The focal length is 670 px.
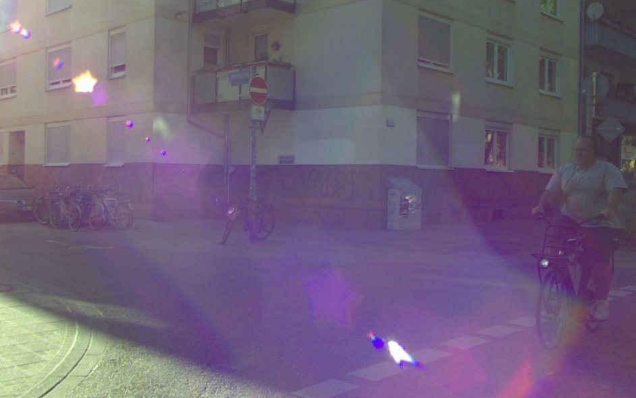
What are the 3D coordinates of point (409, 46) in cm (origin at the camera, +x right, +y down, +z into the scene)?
(242, -398, 1880)

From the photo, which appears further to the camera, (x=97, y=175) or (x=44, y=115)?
(x=44, y=115)

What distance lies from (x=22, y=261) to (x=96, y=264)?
132cm

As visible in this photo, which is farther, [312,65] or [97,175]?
[97,175]

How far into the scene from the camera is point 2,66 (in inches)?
1035

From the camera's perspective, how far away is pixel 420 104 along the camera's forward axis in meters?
19.3

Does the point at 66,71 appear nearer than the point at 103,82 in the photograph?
No

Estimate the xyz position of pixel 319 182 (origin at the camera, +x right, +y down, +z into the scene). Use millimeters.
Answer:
(-7, -441, 19297)

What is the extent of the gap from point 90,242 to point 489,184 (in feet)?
44.8

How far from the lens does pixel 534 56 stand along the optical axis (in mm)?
24729

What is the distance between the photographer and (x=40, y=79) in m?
24.0

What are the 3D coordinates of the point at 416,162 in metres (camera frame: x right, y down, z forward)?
(2.62, -0.97, 19.13)

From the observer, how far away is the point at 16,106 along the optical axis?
25.3 meters

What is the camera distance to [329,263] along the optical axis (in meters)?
11.5

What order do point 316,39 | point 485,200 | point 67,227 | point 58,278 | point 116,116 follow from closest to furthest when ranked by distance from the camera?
point 58,278 → point 67,227 → point 316,39 → point 116,116 → point 485,200

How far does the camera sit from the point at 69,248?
11953 mm

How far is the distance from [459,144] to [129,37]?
10.5 meters

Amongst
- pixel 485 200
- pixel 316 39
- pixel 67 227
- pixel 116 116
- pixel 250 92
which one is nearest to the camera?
pixel 250 92

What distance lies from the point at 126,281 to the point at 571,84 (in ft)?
74.4

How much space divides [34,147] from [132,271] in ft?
56.1

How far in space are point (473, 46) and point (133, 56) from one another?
1044 centimetres

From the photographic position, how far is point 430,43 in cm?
1973

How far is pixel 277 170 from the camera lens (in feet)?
66.6
